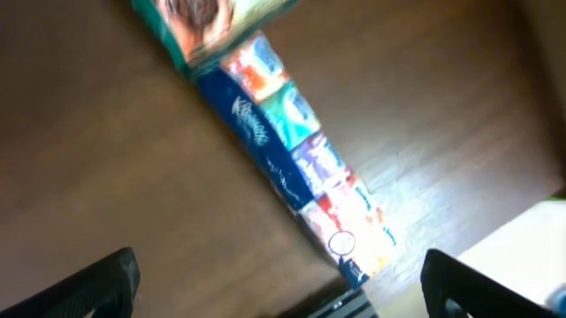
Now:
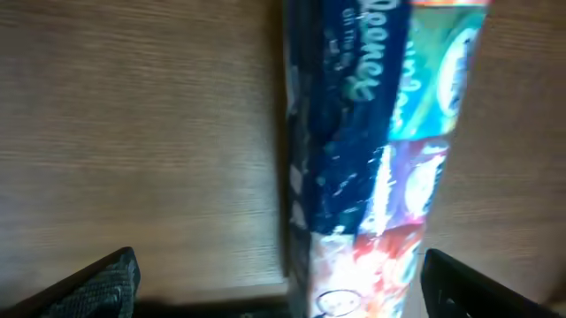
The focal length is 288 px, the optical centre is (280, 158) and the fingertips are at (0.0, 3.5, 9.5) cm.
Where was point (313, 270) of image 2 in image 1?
[315, 232]
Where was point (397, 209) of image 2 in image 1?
[325, 174]
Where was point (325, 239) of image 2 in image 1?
[304, 210]
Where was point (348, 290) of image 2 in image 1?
[338, 231]
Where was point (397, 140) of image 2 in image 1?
[293, 147]
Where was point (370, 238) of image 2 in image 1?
[325, 196]
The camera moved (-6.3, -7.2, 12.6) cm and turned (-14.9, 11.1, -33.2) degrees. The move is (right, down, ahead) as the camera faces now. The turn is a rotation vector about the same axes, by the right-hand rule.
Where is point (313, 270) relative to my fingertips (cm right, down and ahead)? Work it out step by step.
Match in image 1: (315, 232)
Lens distortion: small
With the camera's turn undone = (315, 232) rotated by (14.9, -11.1, 33.2) degrees = (237, 151)
Shift in y = 151 - 270 = -119 px
Pixels from centre = 151 - 158 = -7 px
Depth = (focal length · move down - pixels from centre · move ahead) / shift = (288 · (-7.2) - (-7) · 12.6) / (-119) = (-2073.6 - (-88.2)) / (-119) = -1985.4 / (-119) = 16.7 cm
Right of the camera = (x - centre x) · depth / focal length = (313 - 280) · 16.7 / 288 = 1.9 cm
Down from the camera = (y - centre y) · depth / focal length = (270 - 158) · 16.7 / 288 = 6.5 cm
From the fingertips = (right, down, depth) - fingertips = (1.9, 6.5, 16.7) - (0.0, 3.5, 9.5) = (1.9, 3.0, 7.2) cm
Would closing now pinch that exact spot? no
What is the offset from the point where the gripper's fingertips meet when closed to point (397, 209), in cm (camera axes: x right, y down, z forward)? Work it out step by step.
Match in image 1: (325, 174)
Lens distortion: small
With the camera's turn undone = (325, 174) rotated by (14.9, -11.1, 33.2) degrees = (277, 109)
Shift in x = 277 - 397 = -120 px
Pixels from centre = 277 - 280 = -3 px
Depth = (focal length · move right - pixels from centre · move ahead) / shift = (288 · (-6.3) - (-3) · 12.6) / (-120) = (-1814.4 - (-37.8)) / (-120) = -1776.6 / (-120) = 14.8 cm
Right of the camera = (x - centre x) · depth / focal length = (397 - 280) · 14.8 / 288 = 6.0 cm
Down from the camera = (y - centre y) · depth / focal length = (209 - 158) · 14.8 / 288 = 2.6 cm
From the fingertips = (right, down, depth) - fingertips = (6.0, 2.6, 14.8) - (0.0, 3.5, 9.5) = (6.0, -0.9, 5.3) cm
Would closing now pinch that exact spot? no
